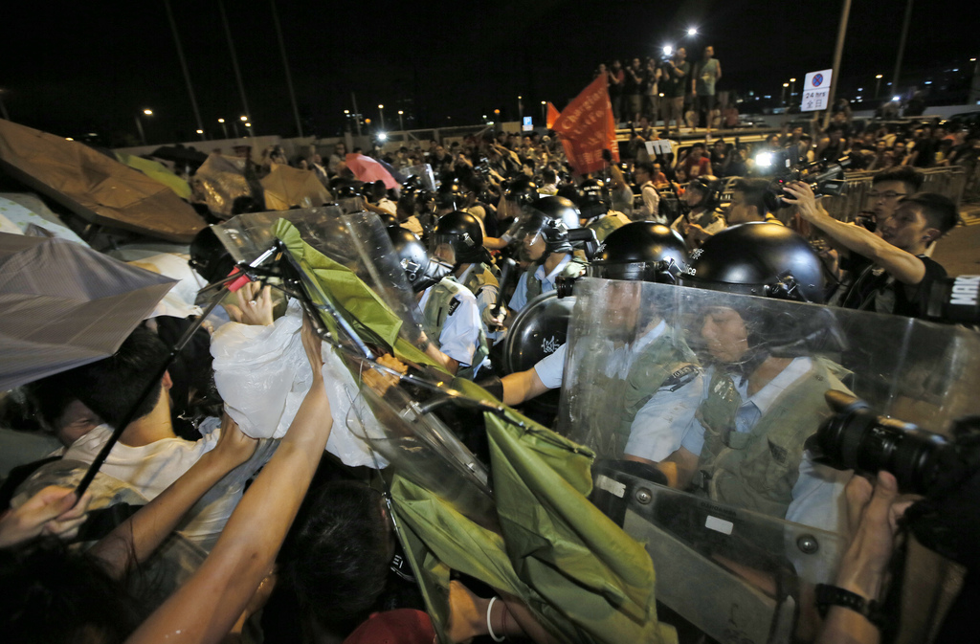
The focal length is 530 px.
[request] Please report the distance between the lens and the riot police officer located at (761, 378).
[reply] Approximately 1.25 meters
